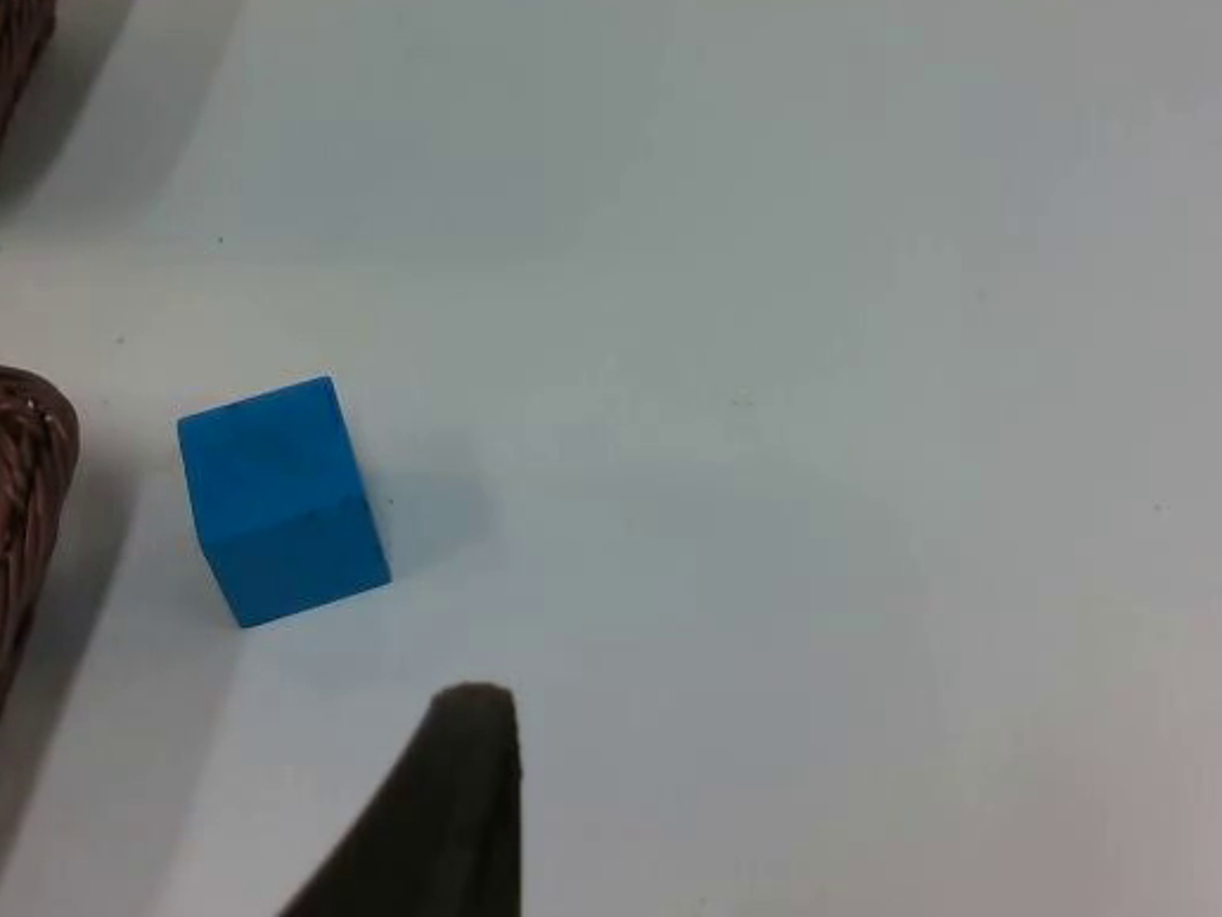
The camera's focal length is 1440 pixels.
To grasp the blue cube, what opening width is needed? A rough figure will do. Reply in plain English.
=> Roughly 48mm.
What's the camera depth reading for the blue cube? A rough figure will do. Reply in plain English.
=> 416mm or so.
